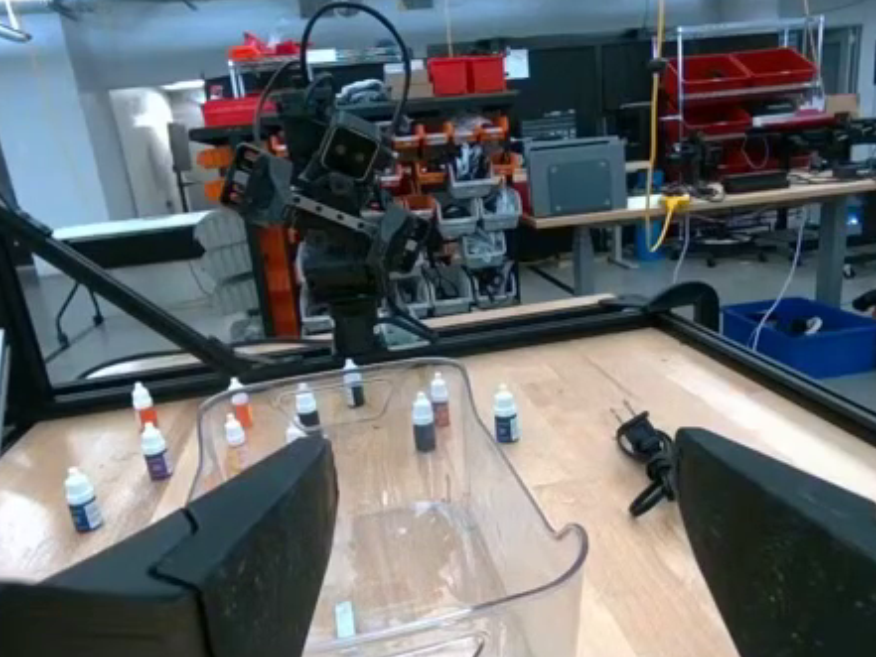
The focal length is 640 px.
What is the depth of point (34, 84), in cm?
408.4
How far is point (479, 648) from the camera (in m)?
0.212
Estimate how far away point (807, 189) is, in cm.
249.8
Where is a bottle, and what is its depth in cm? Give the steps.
Pixel: (88, 517)
Edges: (70, 467), (91, 531)
Apparent span = √((91 − 70)² + (531 − 467)²) = 67 px
Actual span ≈ 5.1 cm
Depth = focal length × actual span ÷ apparent span = 640 × 5.1 ÷ 67 = 48.7 cm
